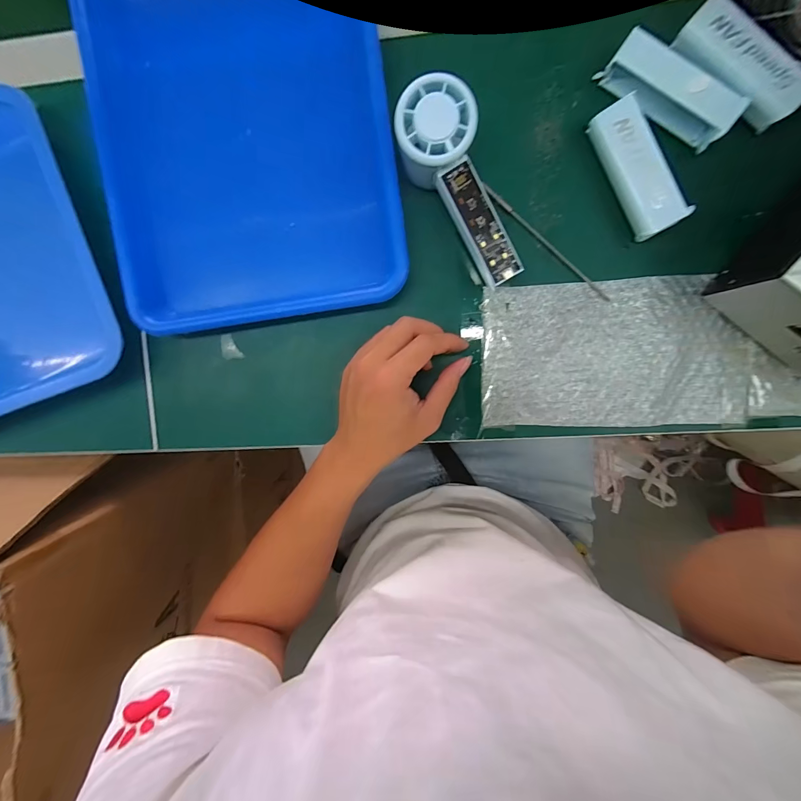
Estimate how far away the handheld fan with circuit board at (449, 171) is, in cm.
29.9
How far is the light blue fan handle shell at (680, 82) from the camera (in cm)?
28.8
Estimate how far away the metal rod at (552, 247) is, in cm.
31.9
